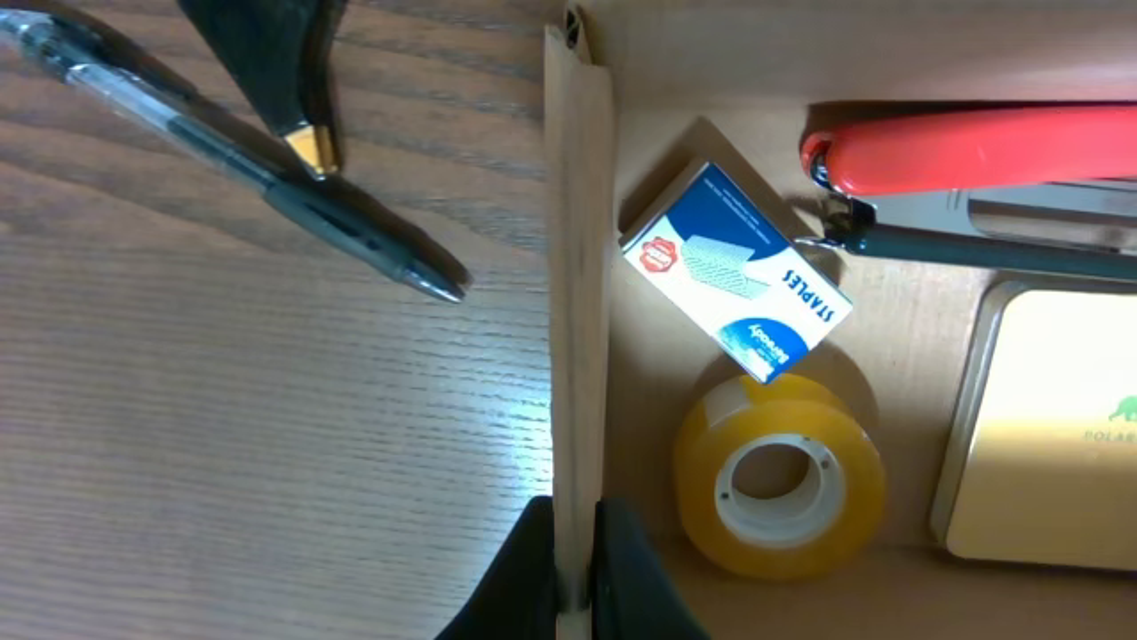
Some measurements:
estimated width of the box at (704, 246) ... 0.03 m
estimated width of the tape roll ... 0.05 m
the tape roll depth value ... 0.16 m
longest extent of the box at (704, 246) ... 0.05 m
the box at (704, 246) observed depth ... 0.13 m
